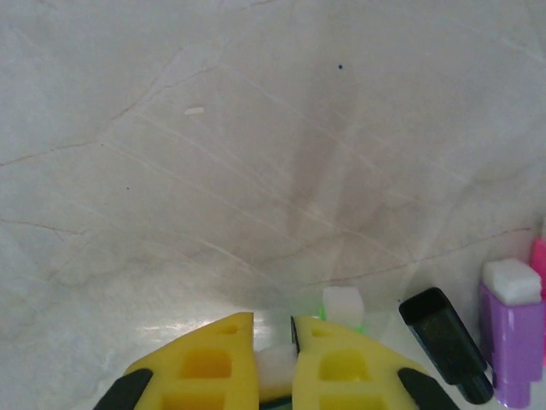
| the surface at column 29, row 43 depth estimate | 8.6cm |
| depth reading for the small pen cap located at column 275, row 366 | 7.2cm |
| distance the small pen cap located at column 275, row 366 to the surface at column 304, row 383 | 1.1cm |
